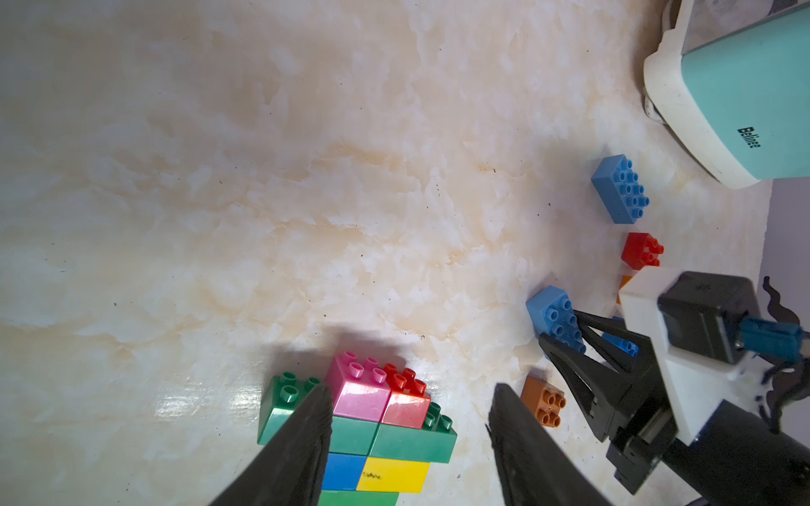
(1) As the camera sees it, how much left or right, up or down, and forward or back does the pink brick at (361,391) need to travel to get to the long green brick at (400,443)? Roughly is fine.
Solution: right 2 cm, down 4 cm, forward 1 cm
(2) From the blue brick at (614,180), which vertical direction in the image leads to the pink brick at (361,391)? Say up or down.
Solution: down
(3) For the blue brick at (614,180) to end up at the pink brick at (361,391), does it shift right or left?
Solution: left
